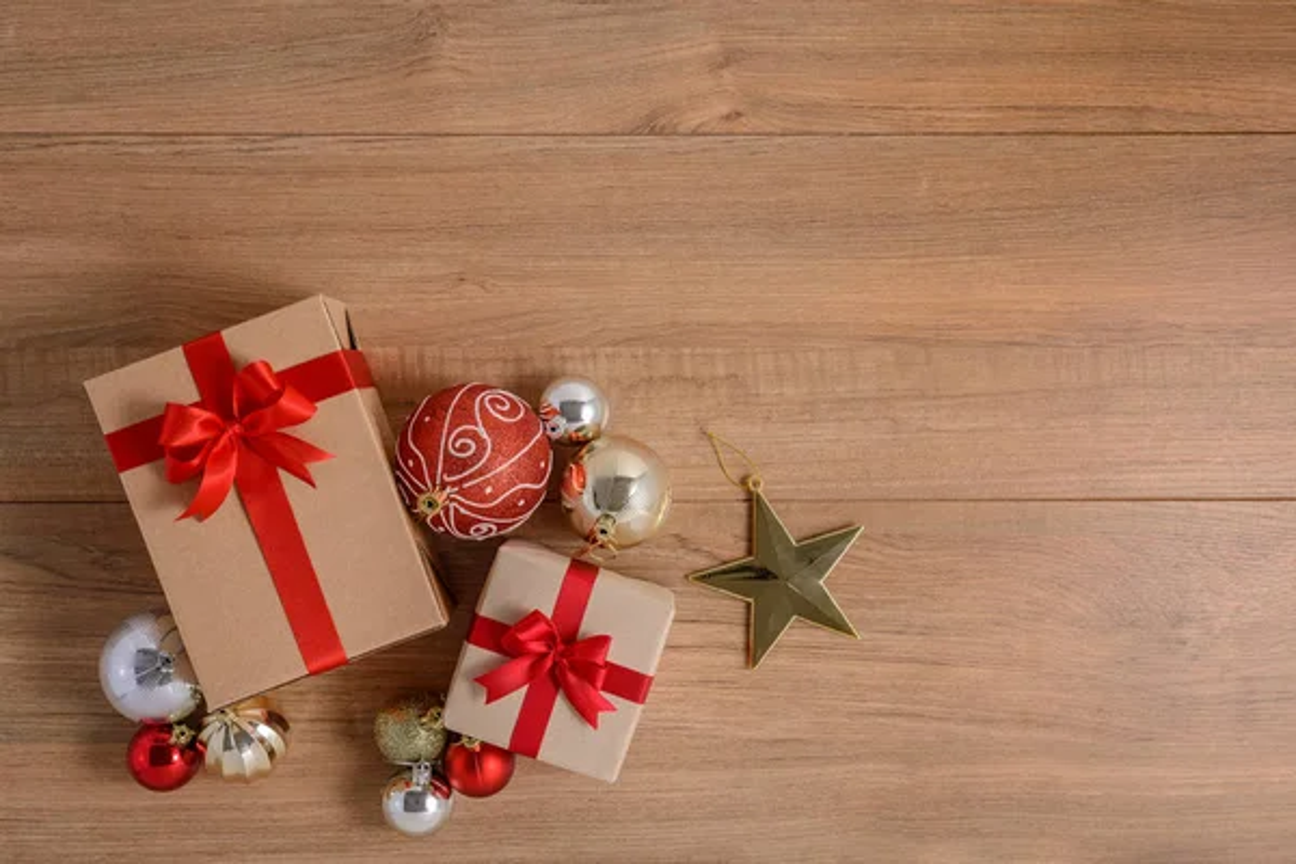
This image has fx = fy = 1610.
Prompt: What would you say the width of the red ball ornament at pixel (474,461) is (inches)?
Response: 3.0 in

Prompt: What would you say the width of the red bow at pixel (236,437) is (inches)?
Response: 3.1 in

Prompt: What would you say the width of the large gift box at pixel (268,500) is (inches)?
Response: 5.1 in

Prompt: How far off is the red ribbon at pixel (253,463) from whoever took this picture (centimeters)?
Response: 79.6 cm

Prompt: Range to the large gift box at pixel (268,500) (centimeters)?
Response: 79.7 cm

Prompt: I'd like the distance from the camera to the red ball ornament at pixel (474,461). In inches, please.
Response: 30.9 in

